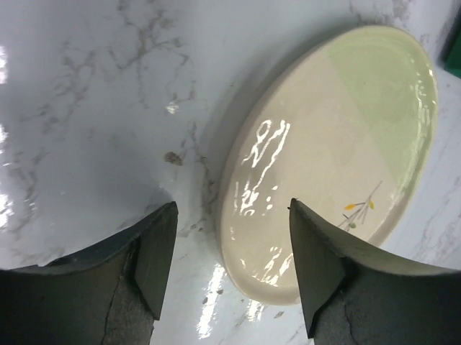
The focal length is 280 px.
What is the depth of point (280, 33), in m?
0.145
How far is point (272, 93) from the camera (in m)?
0.155
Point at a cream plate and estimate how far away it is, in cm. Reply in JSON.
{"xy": [336, 138], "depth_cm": 19.9}
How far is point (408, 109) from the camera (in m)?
0.231
